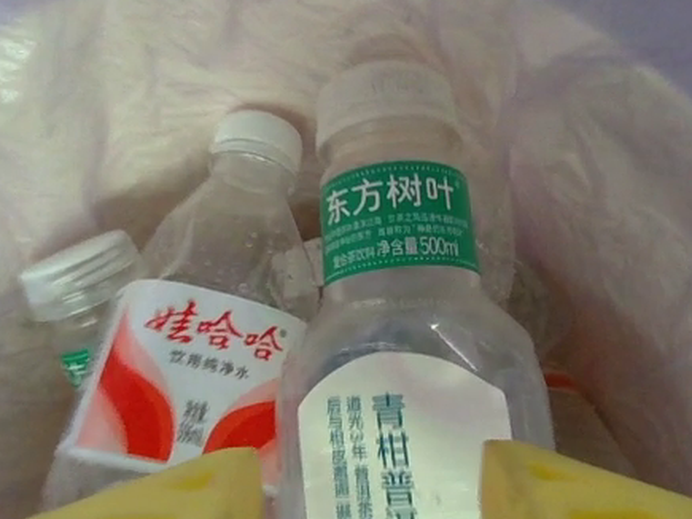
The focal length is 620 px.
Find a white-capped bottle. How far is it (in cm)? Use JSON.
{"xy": [412, 370], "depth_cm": 13.0}
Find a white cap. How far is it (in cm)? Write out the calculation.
Position in the image: (371, 91)
Endpoints: (317, 109), (450, 87)
Apparent size = √((450 − 317)² + (109 − 87)²) = 135 px
Actual size ≈ 3.7 cm
Depth = focal length × actual size ÷ apparent size = 620 × 3.7 ÷ 135 = 17.0 cm
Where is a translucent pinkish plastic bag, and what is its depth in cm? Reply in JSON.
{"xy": [649, 24], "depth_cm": 13.1}
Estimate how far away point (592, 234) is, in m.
0.192
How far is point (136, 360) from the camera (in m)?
0.162
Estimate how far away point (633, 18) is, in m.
0.132
